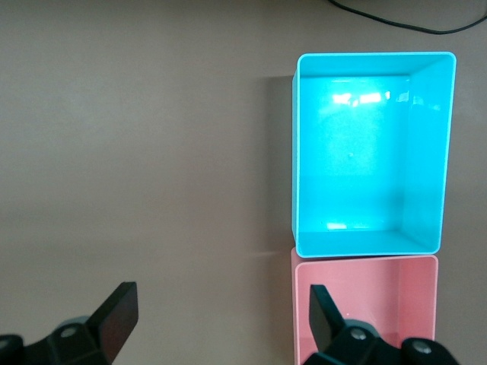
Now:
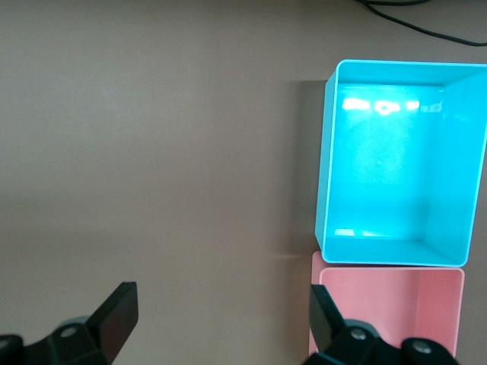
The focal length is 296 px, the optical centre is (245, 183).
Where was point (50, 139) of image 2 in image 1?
[19, 149]
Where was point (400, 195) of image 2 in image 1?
[374, 186]
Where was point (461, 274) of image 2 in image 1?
[435, 260]
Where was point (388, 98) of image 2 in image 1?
[355, 90]
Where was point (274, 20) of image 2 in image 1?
[237, 17]
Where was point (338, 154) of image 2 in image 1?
[310, 149]
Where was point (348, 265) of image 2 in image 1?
[323, 258]
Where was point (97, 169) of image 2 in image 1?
[69, 177]
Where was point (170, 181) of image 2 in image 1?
[143, 185]
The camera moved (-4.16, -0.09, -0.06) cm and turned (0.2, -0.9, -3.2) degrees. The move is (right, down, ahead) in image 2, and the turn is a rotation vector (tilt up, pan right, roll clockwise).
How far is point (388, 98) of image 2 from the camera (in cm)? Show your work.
Match in image 1: (355, 90)
Lens distortion: small
Without the rotation = (355, 90) rotated by (-0.2, 0.9, 3.2) degrees = (365, 97)
Shift in x = 365 - 388 = -23 px
Pixels from centre = 365 - 245 = 120 px
Depth = (focal length * move right - pixels from centre * move ahead) / shift = (296 * (-4.16) - 120 * (-0.06)) / (-23) = (-1231.36 - (-7.2)) / (-23) = -1224.16 / (-23) = 53.2 cm
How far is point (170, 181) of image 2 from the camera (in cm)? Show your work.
Match in image 1: (143, 185)
Lens distortion: small
Without the rotation = (143, 185) rotated by (-0.2, 0.9, 3.2) degrees = (148, 180)
Shift in x = 148 - 170 = -22 px
Pixels from centre = 148 - 245 = -97 px
Depth = (focal length * move right - pixels from centre * move ahead) / shift = (296 * (-4.16) - (-97) * (-0.06)) / (-22) = (-1231.36 - 5.82) / (-22) = -1237.18 / (-22) = 56.2 cm
